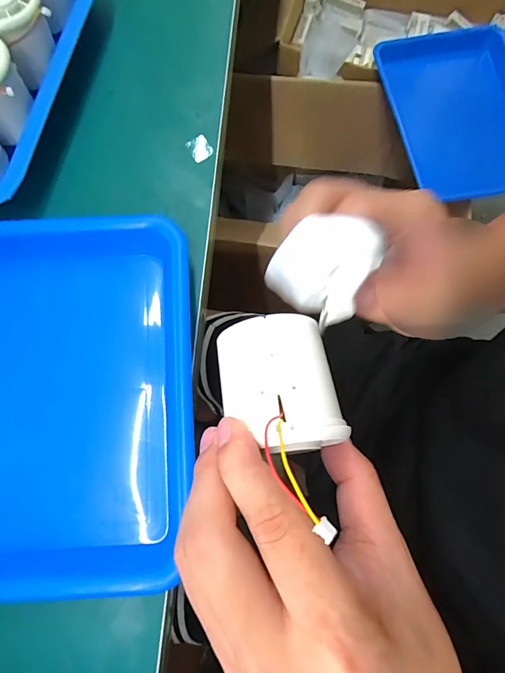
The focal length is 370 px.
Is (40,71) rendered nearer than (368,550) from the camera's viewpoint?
No

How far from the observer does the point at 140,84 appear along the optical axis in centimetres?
34.9

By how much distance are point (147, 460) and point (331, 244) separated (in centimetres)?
19.6

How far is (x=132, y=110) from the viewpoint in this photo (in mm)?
343

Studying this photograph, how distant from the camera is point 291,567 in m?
0.120

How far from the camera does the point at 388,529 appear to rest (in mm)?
161

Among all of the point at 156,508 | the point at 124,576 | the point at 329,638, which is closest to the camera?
the point at 329,638

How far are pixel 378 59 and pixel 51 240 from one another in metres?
0.719

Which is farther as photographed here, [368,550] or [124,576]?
[124,576]

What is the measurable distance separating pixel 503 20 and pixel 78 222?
1.165 m

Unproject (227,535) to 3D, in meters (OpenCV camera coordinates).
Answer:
(-0.009, 0.068, 0.125)

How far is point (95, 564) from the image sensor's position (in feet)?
0.752

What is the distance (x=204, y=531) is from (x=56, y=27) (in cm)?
41.5

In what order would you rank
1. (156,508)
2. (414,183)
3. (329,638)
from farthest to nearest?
(414,183) > (156,508) > (329,638)

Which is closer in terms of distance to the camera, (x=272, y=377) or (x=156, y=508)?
(x=272, y=377)

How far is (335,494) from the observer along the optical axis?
17.6 cm

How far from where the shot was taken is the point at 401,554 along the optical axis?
0.156m

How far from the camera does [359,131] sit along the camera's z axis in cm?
75.8

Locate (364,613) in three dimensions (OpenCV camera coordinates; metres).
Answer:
(0.035, 0.087, 0.118)

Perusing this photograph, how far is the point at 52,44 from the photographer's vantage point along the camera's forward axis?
11.83 inches

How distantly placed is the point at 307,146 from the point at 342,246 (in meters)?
0.731

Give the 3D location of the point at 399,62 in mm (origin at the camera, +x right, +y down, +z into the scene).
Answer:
(271, -512, 702)

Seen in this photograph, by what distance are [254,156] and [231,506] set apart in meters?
0.834
